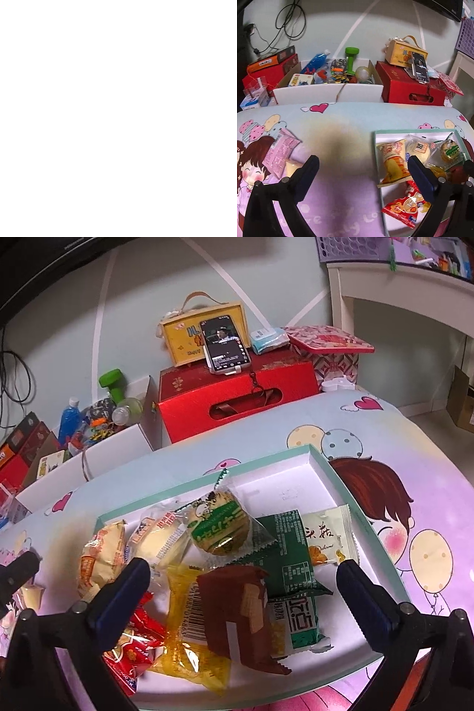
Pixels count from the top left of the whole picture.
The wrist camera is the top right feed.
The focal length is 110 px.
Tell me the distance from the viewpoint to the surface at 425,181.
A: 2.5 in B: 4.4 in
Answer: A
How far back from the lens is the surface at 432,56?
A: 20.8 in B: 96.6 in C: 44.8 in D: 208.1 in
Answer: A
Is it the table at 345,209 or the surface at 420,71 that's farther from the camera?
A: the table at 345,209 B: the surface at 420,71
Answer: B
